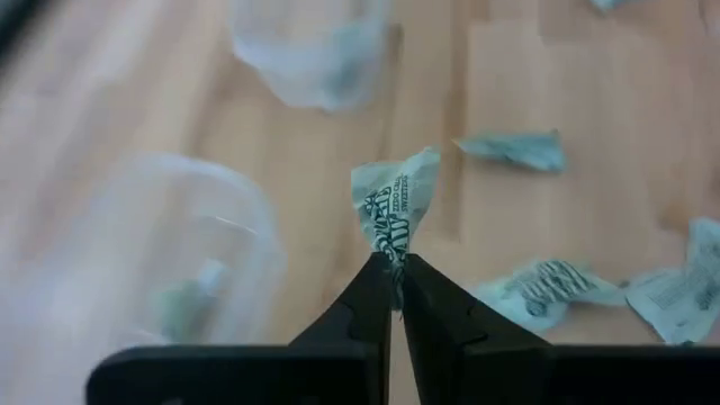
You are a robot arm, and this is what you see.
the spot at (302, 311) depth estimate:
179mm.
the spot at (221, 100) range from camera:
253mm.
range to the spot at (451, 102):
216mm.
distance from camera to the spot at (104, 233):
222mm.
